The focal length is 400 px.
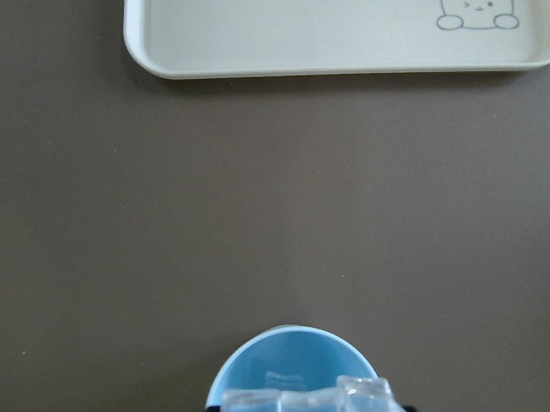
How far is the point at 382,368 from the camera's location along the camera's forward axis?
0.245m

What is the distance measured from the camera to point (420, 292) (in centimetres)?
25.2

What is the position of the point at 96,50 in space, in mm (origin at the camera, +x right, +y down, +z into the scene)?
(-125, -108, 277)

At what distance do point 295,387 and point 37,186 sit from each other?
0.684 feet

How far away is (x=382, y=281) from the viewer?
253mm

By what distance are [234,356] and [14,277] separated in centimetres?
17.3

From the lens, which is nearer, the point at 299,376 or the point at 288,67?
the point at 299,376

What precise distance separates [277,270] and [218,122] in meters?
0.107

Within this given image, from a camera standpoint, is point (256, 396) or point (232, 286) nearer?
point (256, 396)

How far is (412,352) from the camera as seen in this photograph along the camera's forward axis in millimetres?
246

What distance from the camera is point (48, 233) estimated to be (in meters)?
0.256

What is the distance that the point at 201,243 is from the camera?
256 millimetres

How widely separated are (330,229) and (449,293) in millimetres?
85

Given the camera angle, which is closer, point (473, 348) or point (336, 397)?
point (336, 397)

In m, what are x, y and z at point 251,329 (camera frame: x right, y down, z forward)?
(-0.015, 0.078, 0.248)

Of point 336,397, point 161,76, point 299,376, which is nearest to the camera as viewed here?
point 336,397

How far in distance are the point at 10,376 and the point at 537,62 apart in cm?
39.7

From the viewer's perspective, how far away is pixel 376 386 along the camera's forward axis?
165mm

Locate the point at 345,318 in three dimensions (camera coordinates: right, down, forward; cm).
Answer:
(4.3, 7.2, 24.9)

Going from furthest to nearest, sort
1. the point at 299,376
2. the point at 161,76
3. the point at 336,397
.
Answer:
the point at 161,76, the point at 299,376, the point at 336,397

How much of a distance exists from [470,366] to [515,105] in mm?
178

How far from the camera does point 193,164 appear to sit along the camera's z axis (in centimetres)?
26.5

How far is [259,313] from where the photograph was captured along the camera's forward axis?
0.818 feet
